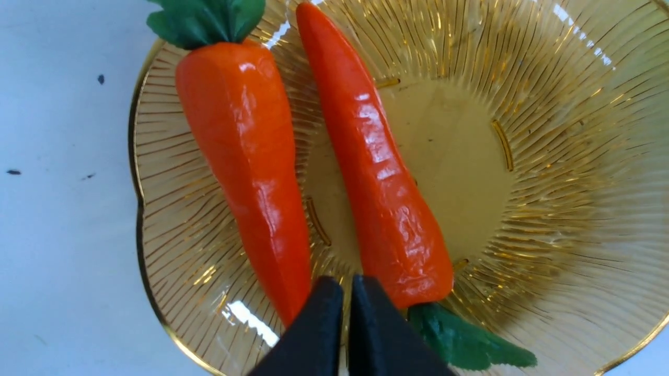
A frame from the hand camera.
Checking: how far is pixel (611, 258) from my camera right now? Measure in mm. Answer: approx. 227 mm
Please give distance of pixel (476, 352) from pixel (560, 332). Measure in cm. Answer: approx. 5 cm
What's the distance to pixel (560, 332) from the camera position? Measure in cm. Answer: approx. 23 cm
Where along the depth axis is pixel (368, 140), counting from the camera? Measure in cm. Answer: approx. 19 cm
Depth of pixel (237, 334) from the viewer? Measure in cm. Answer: approx. 22 cm
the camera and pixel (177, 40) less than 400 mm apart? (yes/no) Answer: yes
